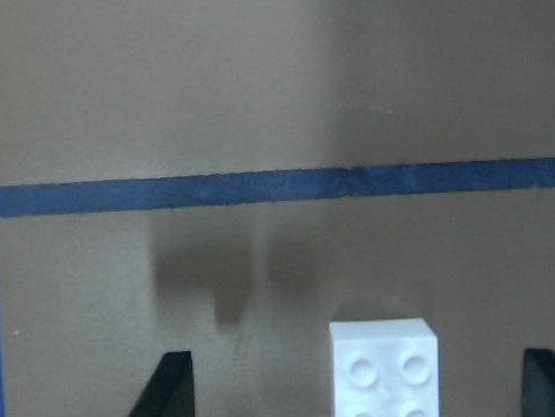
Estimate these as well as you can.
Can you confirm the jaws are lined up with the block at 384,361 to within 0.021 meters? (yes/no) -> yes
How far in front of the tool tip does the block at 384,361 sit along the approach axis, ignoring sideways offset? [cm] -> 0.6
